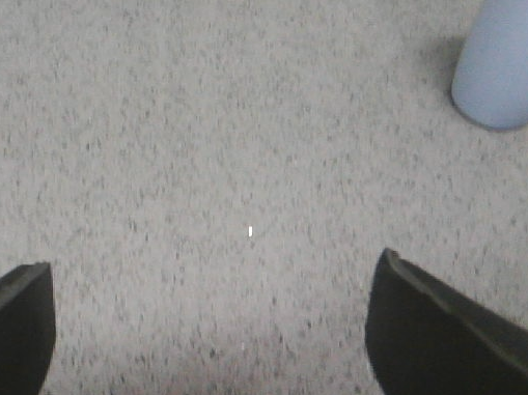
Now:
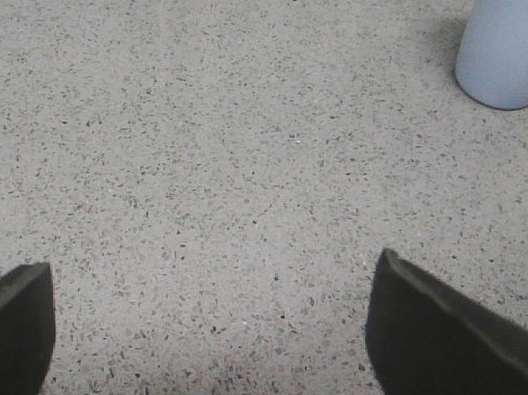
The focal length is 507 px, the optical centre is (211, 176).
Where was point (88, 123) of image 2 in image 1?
[88, 146]
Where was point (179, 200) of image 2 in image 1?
[179, 223]
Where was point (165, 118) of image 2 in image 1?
[164, 140]
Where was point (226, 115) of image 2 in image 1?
[224, 136]
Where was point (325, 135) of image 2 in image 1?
[322, 156]
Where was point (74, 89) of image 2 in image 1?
[73, 112]
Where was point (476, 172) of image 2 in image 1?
[472, 194]
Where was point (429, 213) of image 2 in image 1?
[425, 235]
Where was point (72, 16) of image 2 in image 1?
[71, 36]
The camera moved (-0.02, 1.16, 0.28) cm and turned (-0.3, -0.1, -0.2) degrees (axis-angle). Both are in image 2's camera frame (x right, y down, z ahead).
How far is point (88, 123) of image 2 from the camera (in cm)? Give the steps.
In image 1: (88, 146)
Lens distortion: small
Corrected for the turn = (88, 146) rotated by (0.3, 0.1, 0.2) degrees = (89, 143)
Parallax in y = 143 - 123 = 20 px
Pixels from centre = 143 - 176 = -33 px
Depth = (focal length * move down - pixels from centre * move ahead) / parallax = (507 * 1.16 - (-33) * 0.28) / 20 = (588.12 - (-9.24)) / 20 = 597.36 / 20 = 29.9 cm
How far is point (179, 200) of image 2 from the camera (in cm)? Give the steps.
In image 1: (179, 223)
Lens distortion: small
Corrected for the turn = (179, 223) rotated by (0.3, 0.1, 0.2) degrees = (180, 220)
Parallax in y = 220 - 200 = 20 px
Pixels from centre = 220 - 176 = 44 px
Depth = (focal length * move down - pixels from centre * move ahead) / parallax = (507 * 1.16 - 44 * 0.28) / 20 = (588.12 - 12.32) / 20 = 575.8 / 20 = 28.8 cm
